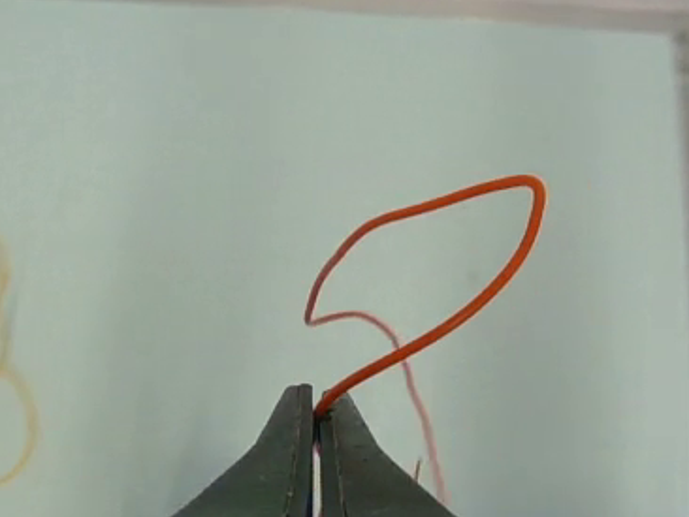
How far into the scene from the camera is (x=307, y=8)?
0.668 m

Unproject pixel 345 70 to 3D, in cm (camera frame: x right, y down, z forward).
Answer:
(0.0, -16.0, 64.5)

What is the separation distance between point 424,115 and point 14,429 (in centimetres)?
41.0

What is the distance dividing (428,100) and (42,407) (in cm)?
39.7

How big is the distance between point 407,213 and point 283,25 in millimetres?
208

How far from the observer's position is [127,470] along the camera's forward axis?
0.524m

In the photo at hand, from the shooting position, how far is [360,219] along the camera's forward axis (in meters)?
0.596

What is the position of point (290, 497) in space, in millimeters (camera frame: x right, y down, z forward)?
(-6, 29, 86)

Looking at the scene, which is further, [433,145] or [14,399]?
[433,145]

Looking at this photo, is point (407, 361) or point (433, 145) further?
point (433, 145)

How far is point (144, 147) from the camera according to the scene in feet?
2.022

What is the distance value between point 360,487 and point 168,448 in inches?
18.63

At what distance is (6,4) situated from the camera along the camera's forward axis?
666 mm

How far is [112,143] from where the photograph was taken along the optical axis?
2.024 feet

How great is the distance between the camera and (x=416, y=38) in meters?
0.657

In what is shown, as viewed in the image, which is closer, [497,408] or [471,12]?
[497,408]

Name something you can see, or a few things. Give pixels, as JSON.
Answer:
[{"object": "thin orange wire", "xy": [439, 282]}]

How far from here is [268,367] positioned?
0.552m
